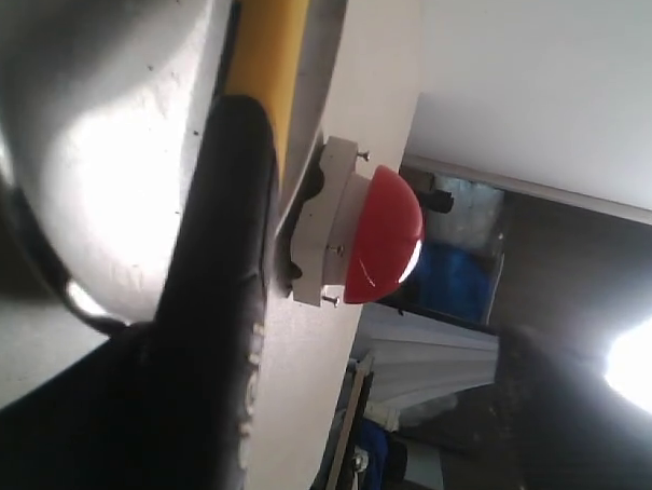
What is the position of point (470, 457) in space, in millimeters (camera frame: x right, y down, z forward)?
(1004, 1468, 3787)

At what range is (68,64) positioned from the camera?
106mm

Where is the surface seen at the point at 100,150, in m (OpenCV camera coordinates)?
(-0.052, -0.022, 0.123)

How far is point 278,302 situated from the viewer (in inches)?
13.23

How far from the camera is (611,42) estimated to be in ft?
2.043

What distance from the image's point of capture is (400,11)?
49.9 cm

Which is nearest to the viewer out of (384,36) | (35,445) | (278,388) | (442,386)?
(35,445)

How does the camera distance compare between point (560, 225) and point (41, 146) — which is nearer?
point (41, 146)

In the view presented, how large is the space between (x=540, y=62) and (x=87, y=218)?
2.412 ft

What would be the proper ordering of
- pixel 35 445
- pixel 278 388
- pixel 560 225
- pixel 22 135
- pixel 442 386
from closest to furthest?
pixel 35 445
pixel 22 135
pixel 278 388
pixel 442 386
pixel 560 225

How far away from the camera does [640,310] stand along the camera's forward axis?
349.5 cm

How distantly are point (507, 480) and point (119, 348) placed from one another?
4.146m

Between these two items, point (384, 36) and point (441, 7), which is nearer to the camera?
point (384, 36)

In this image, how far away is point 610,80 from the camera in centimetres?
72.2

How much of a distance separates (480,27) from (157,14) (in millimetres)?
633

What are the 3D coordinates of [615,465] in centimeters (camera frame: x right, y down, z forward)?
(4.0, 3.1, 7.6)

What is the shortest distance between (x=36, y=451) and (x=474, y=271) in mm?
3791

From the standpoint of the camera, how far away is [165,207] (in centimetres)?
15.9

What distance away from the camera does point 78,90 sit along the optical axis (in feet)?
0.363

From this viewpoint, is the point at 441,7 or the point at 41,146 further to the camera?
the point at 441,7

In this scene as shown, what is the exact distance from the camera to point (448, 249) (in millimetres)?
3745

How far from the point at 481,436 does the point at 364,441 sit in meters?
2.102

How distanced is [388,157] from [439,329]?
5.293 ft
